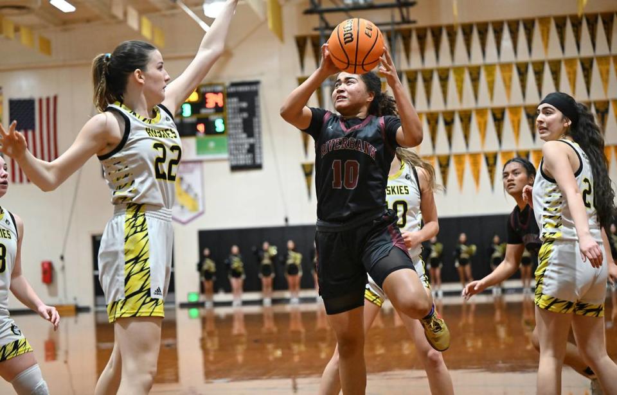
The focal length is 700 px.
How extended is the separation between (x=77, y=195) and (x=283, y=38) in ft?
21.3

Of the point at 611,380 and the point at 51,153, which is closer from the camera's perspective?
the point at 611,380

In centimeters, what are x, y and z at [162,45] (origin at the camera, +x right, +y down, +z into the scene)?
(-361, -374, 1738)

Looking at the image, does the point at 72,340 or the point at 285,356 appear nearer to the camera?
the point at 285,356

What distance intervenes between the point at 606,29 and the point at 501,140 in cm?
350

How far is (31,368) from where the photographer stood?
362cm

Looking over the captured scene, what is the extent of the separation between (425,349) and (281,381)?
2.05 meters

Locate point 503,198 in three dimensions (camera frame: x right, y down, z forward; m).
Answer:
(4.58, 0.03, 16.55)

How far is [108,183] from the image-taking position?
3.00m

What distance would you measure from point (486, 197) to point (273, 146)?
5247mm

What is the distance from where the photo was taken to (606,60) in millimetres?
16312

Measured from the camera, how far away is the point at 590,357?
350 cm

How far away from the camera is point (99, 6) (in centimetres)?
1532

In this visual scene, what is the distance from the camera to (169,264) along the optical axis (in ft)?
9.76

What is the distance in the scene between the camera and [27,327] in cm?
1312

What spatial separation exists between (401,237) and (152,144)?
1.26m

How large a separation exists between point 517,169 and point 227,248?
13065mm

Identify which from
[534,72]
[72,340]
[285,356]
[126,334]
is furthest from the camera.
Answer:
[534,72]

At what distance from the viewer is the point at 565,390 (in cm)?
470

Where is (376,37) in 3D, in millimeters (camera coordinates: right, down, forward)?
(331, -782, 3441)

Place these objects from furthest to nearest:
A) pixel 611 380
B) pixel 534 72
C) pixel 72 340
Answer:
pixel 534 72, pixel 72 340, pixel 611 380

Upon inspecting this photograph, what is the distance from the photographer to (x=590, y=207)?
359cm
